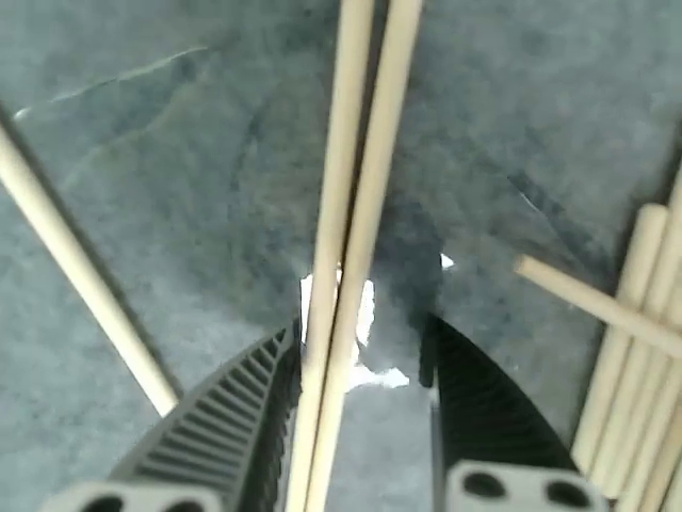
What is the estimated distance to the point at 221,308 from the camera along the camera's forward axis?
134 millimetres

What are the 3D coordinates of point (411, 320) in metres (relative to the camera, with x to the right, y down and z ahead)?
(0.022, 0.019, 0.133)

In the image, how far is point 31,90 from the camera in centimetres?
10.4

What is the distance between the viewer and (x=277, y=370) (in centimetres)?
10.8

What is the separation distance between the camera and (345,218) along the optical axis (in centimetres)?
11.8

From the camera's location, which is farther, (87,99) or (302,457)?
(302,457)

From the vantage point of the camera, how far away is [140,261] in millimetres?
125

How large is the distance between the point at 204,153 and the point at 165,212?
0.018 metres

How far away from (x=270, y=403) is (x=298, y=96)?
0.218 feet

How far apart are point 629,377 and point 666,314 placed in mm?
21

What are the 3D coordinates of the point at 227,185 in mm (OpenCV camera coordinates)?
(-25, -16, 117)

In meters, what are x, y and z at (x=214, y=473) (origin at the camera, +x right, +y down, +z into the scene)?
(-0.020, 0.037, 0.081)

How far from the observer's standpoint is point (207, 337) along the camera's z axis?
13.9 centimetres

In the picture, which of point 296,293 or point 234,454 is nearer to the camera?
point 234,454

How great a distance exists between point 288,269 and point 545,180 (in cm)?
6.7

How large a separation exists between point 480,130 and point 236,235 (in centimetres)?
6.4

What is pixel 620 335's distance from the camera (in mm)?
126

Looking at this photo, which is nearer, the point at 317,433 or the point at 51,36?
the point at 51,36

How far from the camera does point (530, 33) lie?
99 millimetres

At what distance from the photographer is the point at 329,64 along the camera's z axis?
104 millimetres

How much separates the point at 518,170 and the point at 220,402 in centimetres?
8.4
